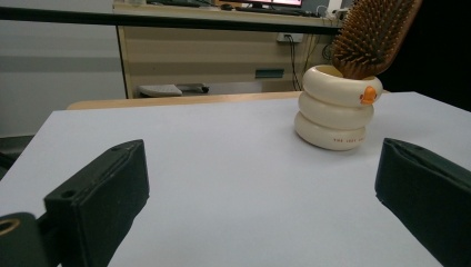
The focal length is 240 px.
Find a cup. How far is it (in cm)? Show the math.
Pixel: (336, 117)
Edges: (299, 99), (371, 118)
Size in pixels = sqrt((371 - 299)^2 + (118 - 99)^2) = 74 px
True size: about 9.6 cm
Depth = focal length * true size / size in pixels = 240 * 9.6 / 74 = 31.1 cm
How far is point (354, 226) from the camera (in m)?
0.217
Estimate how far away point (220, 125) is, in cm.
37.8
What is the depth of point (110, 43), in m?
1.213
